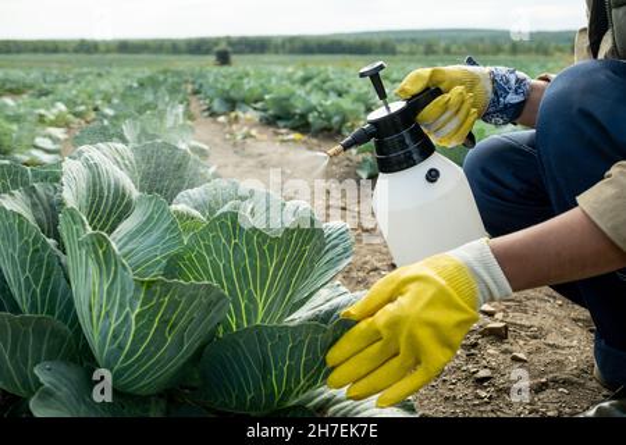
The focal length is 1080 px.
- which nearer the blue patterned cloth vs the black pump head seen at (394, 127): the black pump head
- the black pump head seen at (394, 127) width: 0.14 meters
- the pump spray bottle width across: 0.15 meters
- the pump spray bottle distance from lens: 1.38 meters
